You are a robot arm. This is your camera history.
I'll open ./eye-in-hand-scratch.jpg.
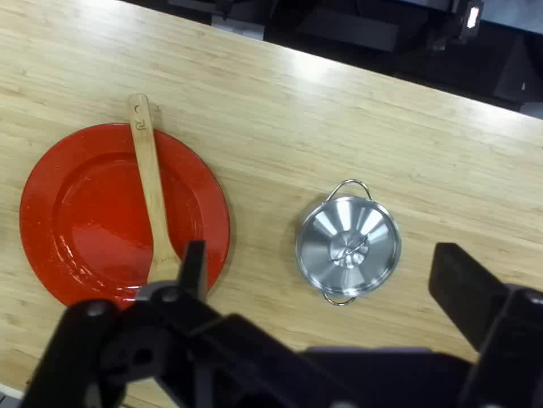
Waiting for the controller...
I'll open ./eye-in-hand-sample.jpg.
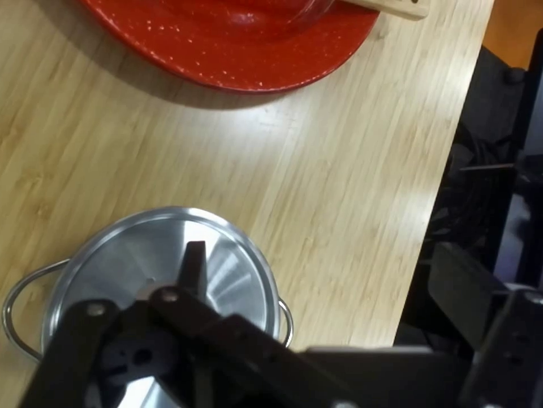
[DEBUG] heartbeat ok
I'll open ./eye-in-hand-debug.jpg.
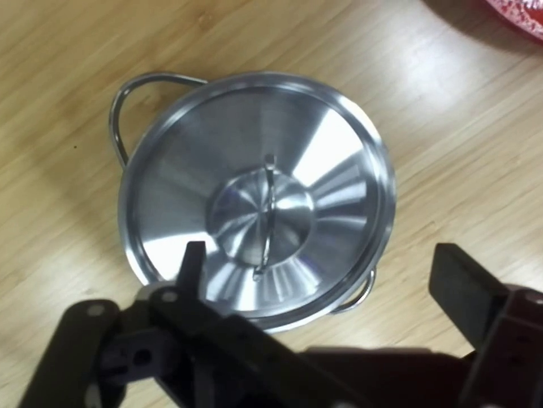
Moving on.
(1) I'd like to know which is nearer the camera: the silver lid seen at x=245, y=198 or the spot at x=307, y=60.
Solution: the silver lid seen at x=245, y=198
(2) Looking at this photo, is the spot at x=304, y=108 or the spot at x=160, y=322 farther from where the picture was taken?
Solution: the spot at x=304, y=108
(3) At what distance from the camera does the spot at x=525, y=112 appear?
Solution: 248mm
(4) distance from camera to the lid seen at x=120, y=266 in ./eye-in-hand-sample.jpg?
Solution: 197mm
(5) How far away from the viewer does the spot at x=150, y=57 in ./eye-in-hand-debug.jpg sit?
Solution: 202mm
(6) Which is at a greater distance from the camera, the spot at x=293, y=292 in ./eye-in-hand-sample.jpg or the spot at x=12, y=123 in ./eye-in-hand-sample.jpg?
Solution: the spot at x=293, y=292 in ./eye-in-hand-sample.jpg
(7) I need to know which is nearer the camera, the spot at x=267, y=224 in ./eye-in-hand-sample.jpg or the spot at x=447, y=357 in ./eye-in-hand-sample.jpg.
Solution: the spot at x=447, y=357 in ./eye-in-hand-sample.jpg
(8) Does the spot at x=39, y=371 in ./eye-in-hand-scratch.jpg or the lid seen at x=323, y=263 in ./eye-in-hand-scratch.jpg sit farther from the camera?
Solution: the lid seen at x=323, y=263 in ./eye-in-hand-scratch.jpg
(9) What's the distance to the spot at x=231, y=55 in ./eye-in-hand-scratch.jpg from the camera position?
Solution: 481mm
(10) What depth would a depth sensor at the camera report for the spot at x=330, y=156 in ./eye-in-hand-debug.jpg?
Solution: 177mm
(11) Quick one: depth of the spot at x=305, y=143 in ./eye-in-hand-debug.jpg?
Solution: 174mm
